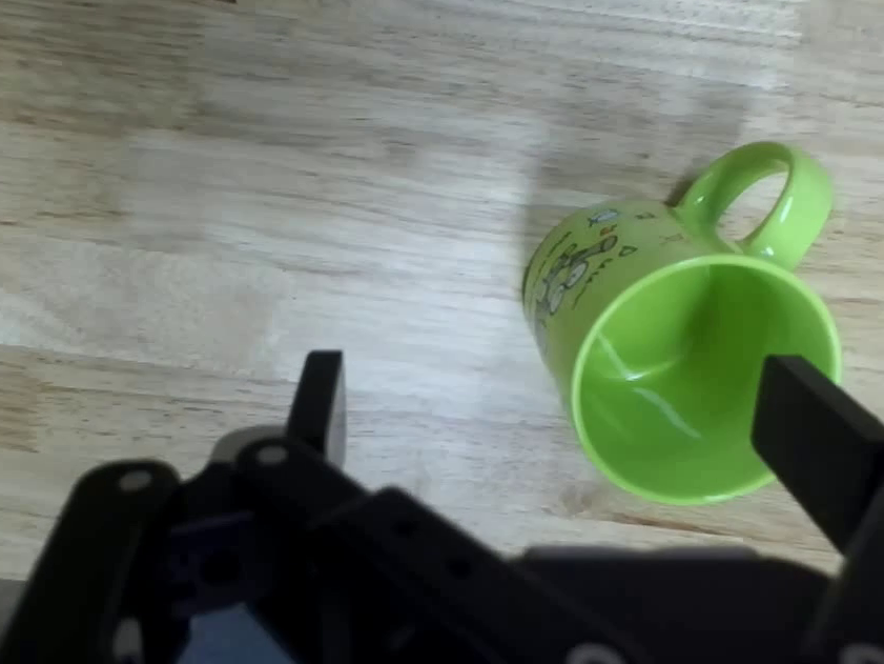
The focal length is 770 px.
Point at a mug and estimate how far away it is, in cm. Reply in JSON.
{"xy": [665, 304], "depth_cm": 32.5}
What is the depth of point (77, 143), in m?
0.309
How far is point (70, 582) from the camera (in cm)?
8.9
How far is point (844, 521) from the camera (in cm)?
13.1
